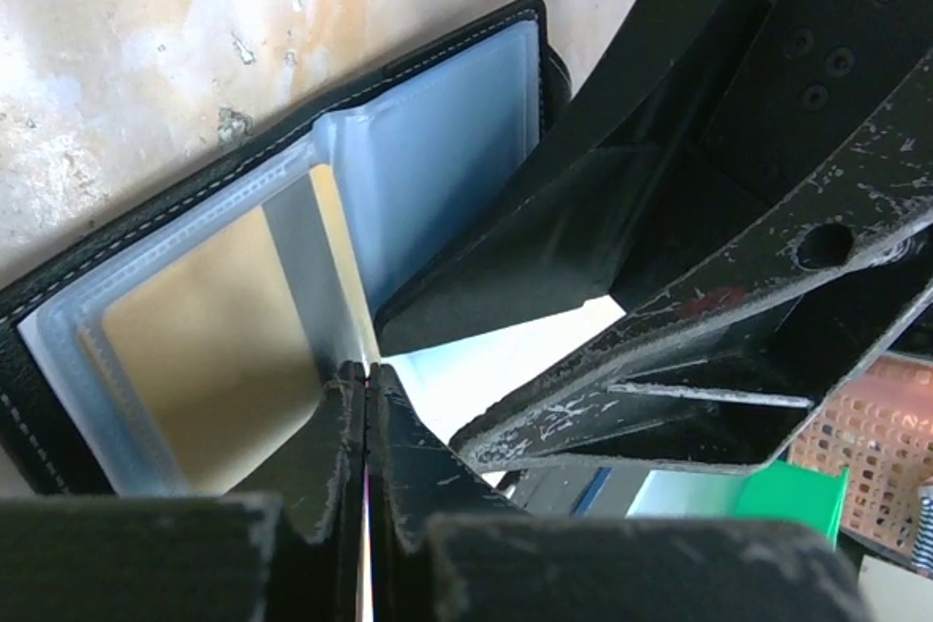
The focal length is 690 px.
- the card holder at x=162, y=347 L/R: left
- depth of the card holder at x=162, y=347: 11.8 cm
